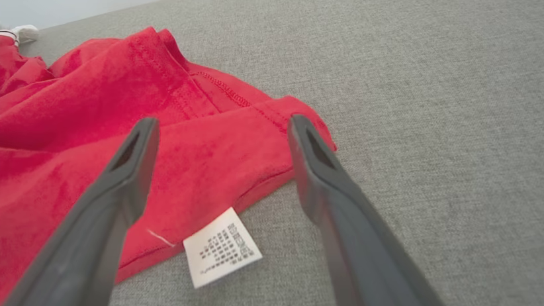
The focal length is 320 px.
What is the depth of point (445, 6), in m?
0.243
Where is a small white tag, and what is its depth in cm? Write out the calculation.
Pixel: (220, 247)
Edges: (187, 261), (247, 232)
Apparent size = sqrt((247 - 187)^2 + (261 - 232)^2) = 67 px
Physical size: about 2.9 cm
Distance = focal length * physical size / apparent size = 320 * 2.9 / 67 = 13.9 cm
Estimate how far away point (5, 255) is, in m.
0.152
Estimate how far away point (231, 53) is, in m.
0.253
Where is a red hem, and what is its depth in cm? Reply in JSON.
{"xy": [235, 152], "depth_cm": 16.5}
